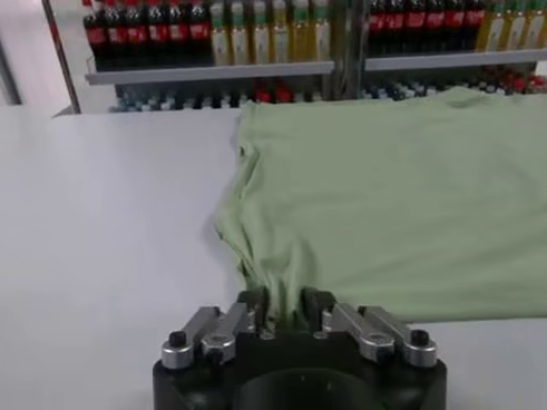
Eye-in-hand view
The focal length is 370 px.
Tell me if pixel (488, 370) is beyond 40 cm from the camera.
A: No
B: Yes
A: No

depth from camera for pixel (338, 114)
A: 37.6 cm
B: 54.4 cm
B: 54.4 cm

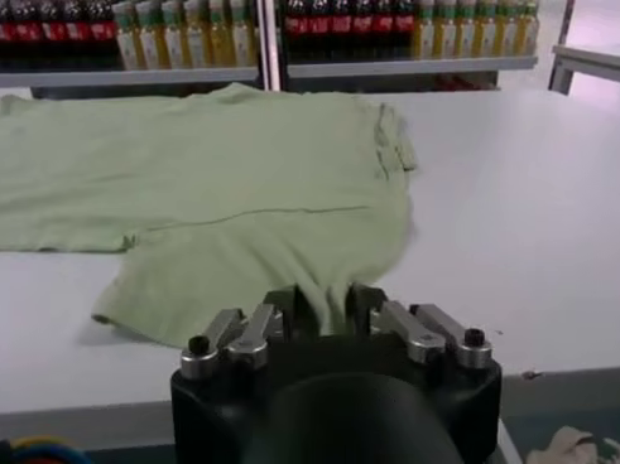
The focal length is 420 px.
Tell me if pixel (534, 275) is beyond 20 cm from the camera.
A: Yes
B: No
A: Yes

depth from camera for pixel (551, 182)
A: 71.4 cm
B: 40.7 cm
B: 40.7 cm

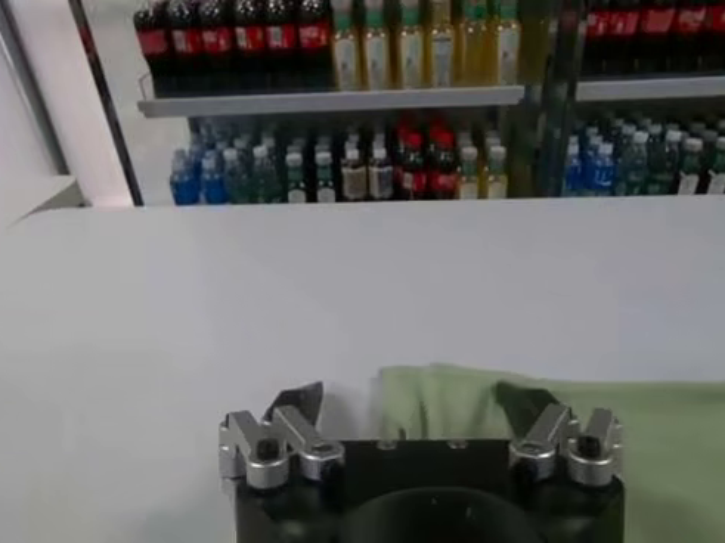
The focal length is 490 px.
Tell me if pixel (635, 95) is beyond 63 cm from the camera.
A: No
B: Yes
B: Yes

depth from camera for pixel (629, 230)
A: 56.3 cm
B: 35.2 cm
B: 35.2 cm

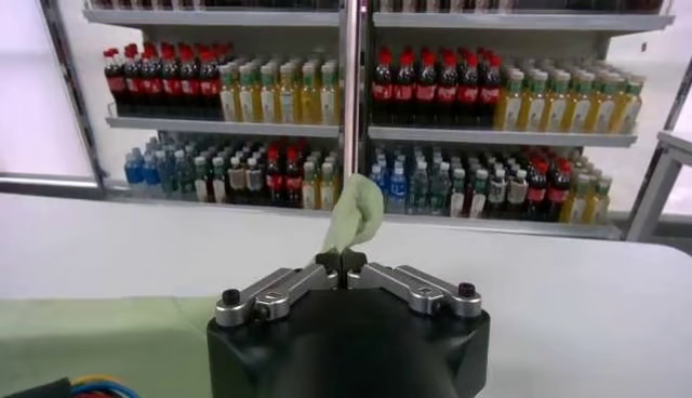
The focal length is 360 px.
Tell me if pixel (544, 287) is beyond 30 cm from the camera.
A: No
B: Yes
B: Yes

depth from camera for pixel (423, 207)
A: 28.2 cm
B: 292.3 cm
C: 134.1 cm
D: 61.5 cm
C: 134.1 cm

